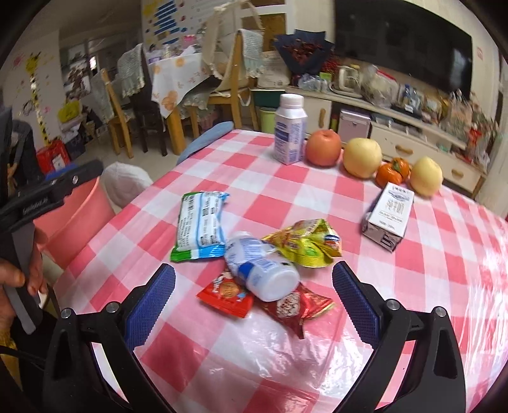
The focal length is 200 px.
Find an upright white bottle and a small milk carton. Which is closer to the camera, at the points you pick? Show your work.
Upright white bottle: pixel (290, 130), depth ~ 32.3 cm
Small milk carton: pixel (389, 216), depth ~ 21.9 cm
Compare the depths: 21.9 < 32.3
Answer: small milk carton
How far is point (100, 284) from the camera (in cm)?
18.6
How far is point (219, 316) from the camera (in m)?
0.172
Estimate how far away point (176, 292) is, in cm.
19.0
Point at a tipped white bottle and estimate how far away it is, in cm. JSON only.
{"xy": [264, 270], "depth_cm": 15.0}
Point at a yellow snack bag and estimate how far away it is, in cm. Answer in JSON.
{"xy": [305, 243], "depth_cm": 18.5}
